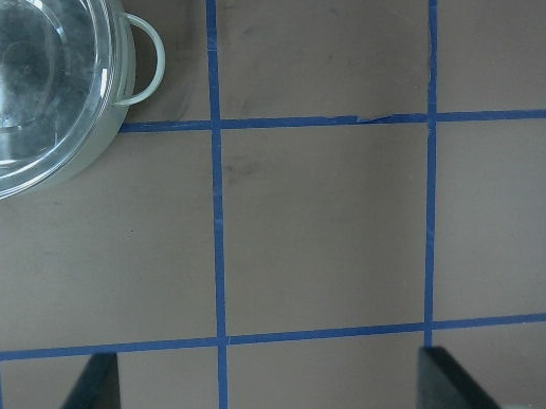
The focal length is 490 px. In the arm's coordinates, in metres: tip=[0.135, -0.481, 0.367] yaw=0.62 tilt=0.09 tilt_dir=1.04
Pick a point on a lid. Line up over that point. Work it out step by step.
Lid: pixel (3, 47)
Going straight down, the gripper lands at: (212, 214)
Gap right in the picture ≈ -0.178 m
Gap up in the picture ≈ 0.159 m
Picture right, in the arm's axes = (cos(yaw), sin(yaw)) = (cos(0.62), sin(0.62)) = (0.814, 0.581)
Picture up, in the arm's axes = (-sin(yaw), cos(yaw)) = (-0.581, 0.814)
Move = gap right × picture right + gap up × picture up = -0.178 × (0.814, 0.581) + 0.159 × (-0.581, 0.814) = (-0.237, 0.026) m
Target = tip + move = (0.135, -0.481) + (-0.237, 0.026) = (-0.102, -0.455) m
Length of the move = √((-0.237)² + 0.026²) = 0.238 m
Lined up before the move (within 0.02 m)? 0.238 ≥ 0.02, so no
